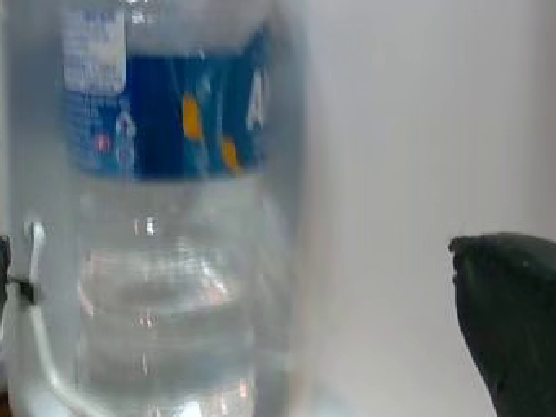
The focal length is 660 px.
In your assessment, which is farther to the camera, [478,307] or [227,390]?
[227,390]

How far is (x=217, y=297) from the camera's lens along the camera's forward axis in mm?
213

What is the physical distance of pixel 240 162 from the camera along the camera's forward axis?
0.195m

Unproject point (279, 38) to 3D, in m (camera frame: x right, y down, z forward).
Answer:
(0.000, -0.056, 0.217)

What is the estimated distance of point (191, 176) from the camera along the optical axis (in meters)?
0.191

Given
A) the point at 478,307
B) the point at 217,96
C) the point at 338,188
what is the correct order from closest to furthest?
1. the point at 478,307
2. the point at 217,96
3. the point at 338,188

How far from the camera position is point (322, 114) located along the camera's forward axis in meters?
0.219

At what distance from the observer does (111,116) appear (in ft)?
0.612

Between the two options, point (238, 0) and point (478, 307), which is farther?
point (238, 0)

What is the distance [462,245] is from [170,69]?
10.6cm

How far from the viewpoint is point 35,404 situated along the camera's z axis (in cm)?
24.5

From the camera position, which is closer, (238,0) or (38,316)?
(238,0)

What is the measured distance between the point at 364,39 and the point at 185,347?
11.5 centimetres

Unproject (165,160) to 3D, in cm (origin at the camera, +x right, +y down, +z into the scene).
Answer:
(-3.3, -1.4, 19.0)

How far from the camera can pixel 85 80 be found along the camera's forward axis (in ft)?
0.622

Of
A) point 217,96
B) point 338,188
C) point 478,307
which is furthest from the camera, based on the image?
point 338,188

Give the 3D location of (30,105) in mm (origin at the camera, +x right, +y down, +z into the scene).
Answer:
(-84, -35, 214)

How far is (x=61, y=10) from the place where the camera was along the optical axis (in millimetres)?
206

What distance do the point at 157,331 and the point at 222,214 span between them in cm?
4.8

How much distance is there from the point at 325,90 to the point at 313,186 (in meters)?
0.033

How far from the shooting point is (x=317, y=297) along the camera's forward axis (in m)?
0.236

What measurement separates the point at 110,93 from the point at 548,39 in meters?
0.117

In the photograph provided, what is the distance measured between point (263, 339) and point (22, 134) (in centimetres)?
11.0
